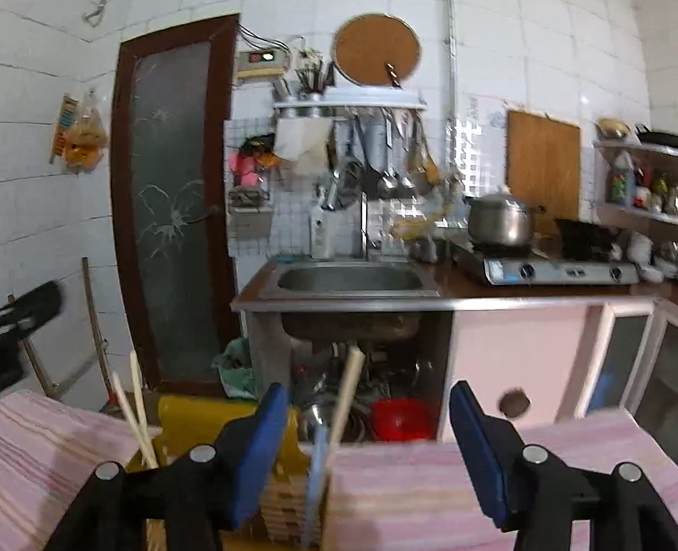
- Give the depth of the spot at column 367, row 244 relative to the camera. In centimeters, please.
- The spot at column 367, row 244 sits about 136.1 centimeters away.
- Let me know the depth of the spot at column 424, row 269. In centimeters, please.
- It's roughly 119.5 centimeters from the lens.
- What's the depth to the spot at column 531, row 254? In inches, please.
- Around 41.1 inches.
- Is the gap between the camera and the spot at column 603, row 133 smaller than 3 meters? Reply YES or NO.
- YES
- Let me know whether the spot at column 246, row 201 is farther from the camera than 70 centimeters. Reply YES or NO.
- YES
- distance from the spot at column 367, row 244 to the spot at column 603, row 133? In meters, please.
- I'd say 1.360 meters.
